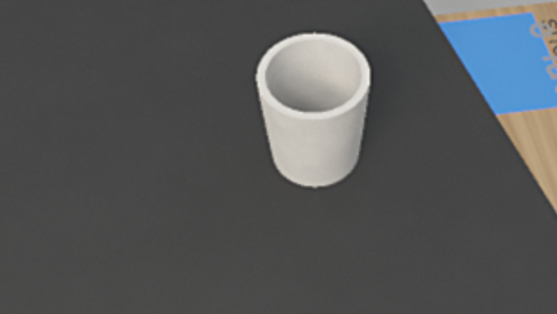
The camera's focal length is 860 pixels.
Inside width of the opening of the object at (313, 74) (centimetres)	4.9 centimeters
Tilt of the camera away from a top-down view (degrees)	35 degrees
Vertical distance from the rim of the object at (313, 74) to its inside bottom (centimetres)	6.1 centimeters
